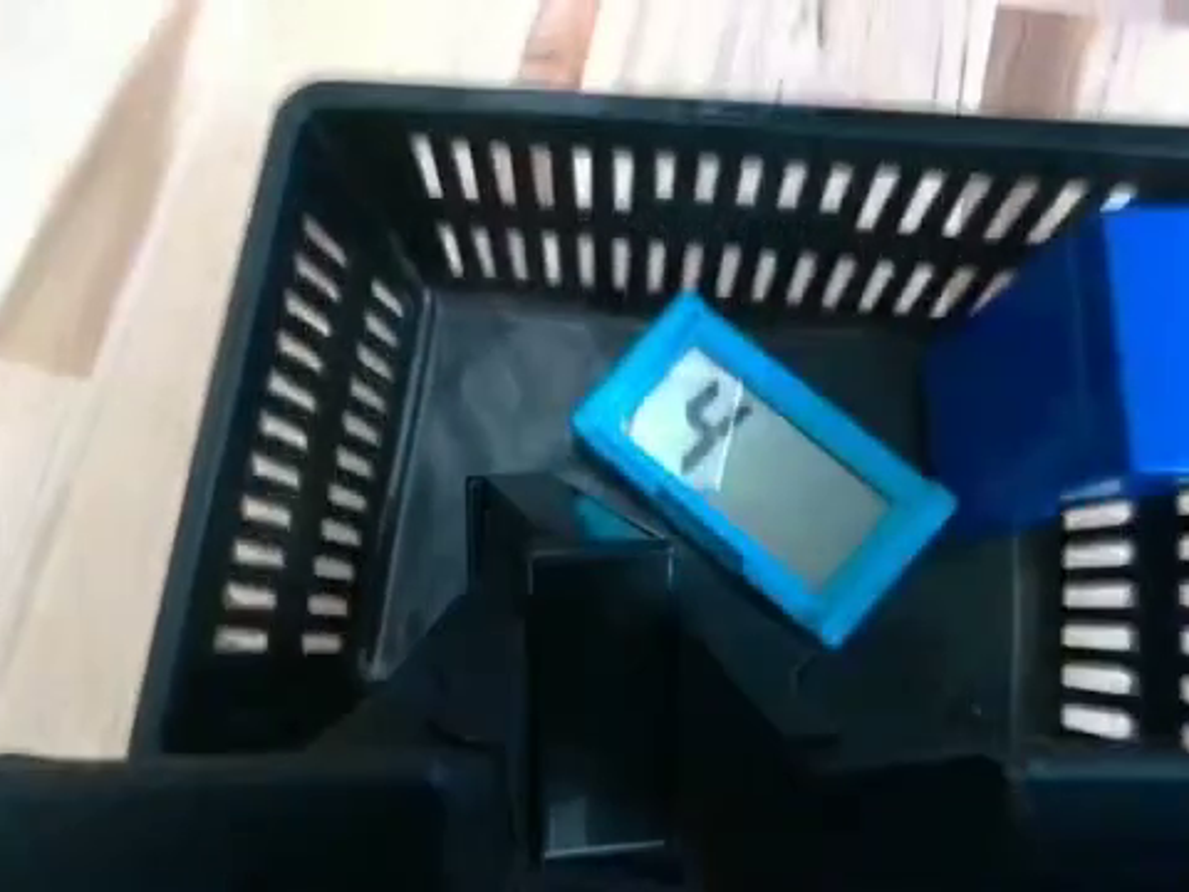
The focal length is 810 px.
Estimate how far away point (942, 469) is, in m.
0.145
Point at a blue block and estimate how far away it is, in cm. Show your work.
Pixel: (1091, 382)
Edge pixels: (1066, 233), (1114, 496)
Apparent size = √((1114 − 1066)² + (496 − 233)²) = 267 px
Actual size ≈ 3.5 cm
Depth = focal length × actual size / apparent size = 810 × 3.5 / 267 = 10.6 cm
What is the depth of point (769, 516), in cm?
14.3
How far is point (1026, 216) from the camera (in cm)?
12.4
